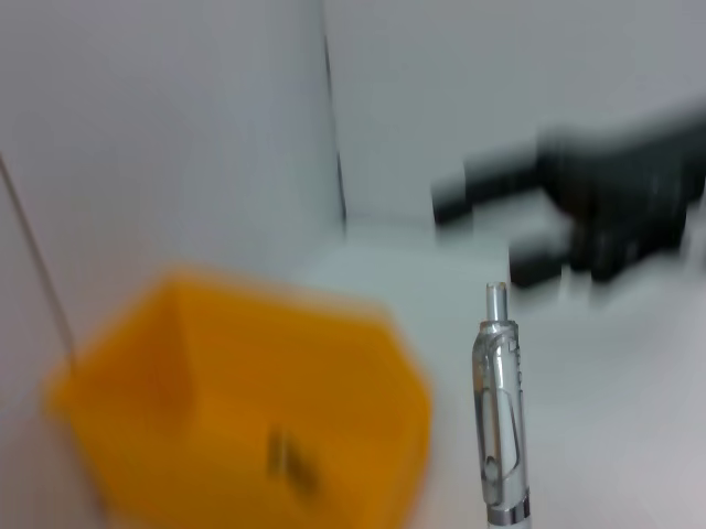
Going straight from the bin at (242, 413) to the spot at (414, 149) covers 13.6 in.
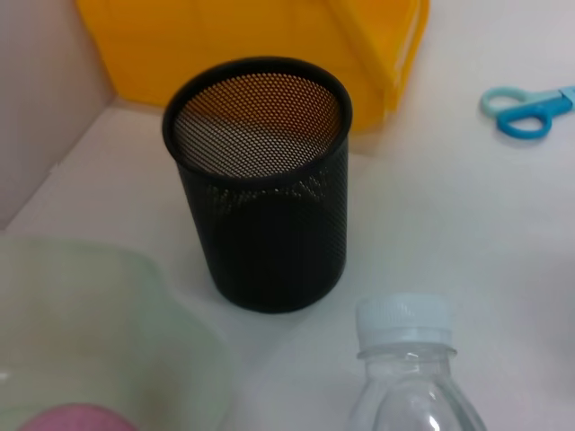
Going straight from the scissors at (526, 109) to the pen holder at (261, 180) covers 9.3 in.
